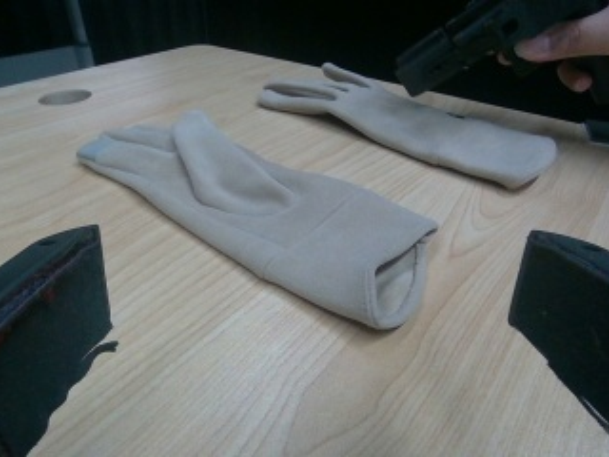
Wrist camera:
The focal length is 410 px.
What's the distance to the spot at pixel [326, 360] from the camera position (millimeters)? Looks like 157 mm.
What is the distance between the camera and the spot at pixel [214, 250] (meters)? It's roughly 0.208 m from the lens.
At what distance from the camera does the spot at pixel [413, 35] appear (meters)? The spot at pixel [413, 35] sits about 0.508 m away.
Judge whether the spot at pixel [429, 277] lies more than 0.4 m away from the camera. No.
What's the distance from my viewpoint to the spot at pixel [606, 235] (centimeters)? Roughly 23.1 cm.
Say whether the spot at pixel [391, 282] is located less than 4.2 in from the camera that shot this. No.
